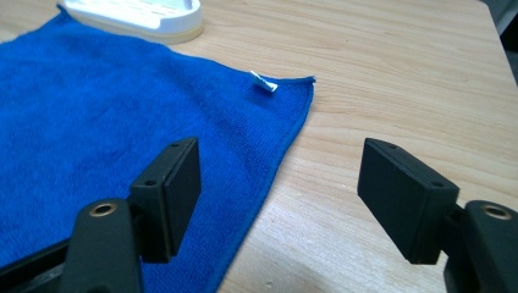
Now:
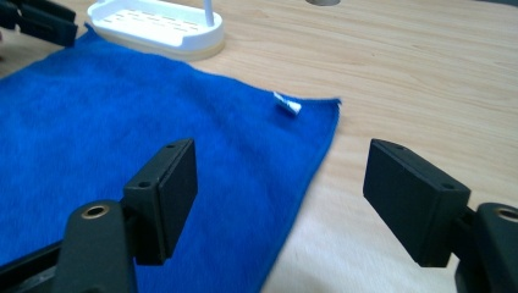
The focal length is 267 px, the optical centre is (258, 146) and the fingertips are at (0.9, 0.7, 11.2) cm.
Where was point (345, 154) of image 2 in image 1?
[318, 129]
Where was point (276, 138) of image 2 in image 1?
[253, 115]
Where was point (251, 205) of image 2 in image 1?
[228, 177]
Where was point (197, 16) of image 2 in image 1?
[175, 1]
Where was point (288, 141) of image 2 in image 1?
[265, 117]
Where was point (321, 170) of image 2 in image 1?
[296, 143]
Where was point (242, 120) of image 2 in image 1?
[220, 98]
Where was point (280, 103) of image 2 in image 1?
[257, 82]
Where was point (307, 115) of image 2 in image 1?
[283, 94]
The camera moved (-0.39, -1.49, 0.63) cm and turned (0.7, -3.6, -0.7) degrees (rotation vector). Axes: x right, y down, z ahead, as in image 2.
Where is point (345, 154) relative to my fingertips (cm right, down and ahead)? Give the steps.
Same point in image 1: (318, 129)
Lens distortion: small
Without the rotation = (318, 129) rotated by (-0.7, 3.6, 0.7) degrees = (336, 133)
Parallax in y = 133 − 154 = -21 px
Pixels from centre = 133 − 146 = -13 px
Depth = (focal length × move down − pixels from centre × move ahead) / parallax = (267 × (-1.49) − (-13) × 0.63) / (-21) = (-397.83 − (-8.19)) / (-21) = -389.64 / (-21) = 18.6 cm
Right of the camera = (x − centre x) × depth / focal length = (345 − 258) × 18.6 / 267 = 6.1 cm
Down from the camera = (y − centre y) × depth / focal length = (154 − 146) × 18.6 / 267 = 0.6 cm
Offset = (right, down, depth) − fingertips = (6.1, 0.6, 18.6) − (0.9, 0.7, 11.2) = (5.2, -0.1, 7.4) cm
If I closed now, would that point be between the fingertips? no
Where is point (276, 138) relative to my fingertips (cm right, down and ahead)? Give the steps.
Same point in image 1: (253, 115)
Lens distortion: small
Without the rotation = (253, 115) rotated by (-0.7, 3.6, 0.7) degrees = (270, 118)
Parallax in y = 118 − 138 = -20 px
Pixels from centre = 118 − 146 = -28 px
Depth = (focal length × move down − pixels from centre × move ahead) / parallax = (267 × (-1.49) − (-28) × 0.63) / (-20) = (-397.83 − (-17.64)) / (-20) = -380.19 / (-20) = 19.0 cm
Right of the camera = (x − centre x) × depth / focal length = (276 − 258) × 19.0 / 267 = 1.3 cm
Down from the camera = (y − centre y) × depth / focal length = (138 − 146) × 19.0 / 267 = -0.6 cm
Offset = (right, down, depth) − fingertips = (1.3, -0.6, 19.0) − (0.9, 0.7, 11.2) = (0.4, -1.3, 7.8) cm
If I closed now, would that point be between the fingertips? no
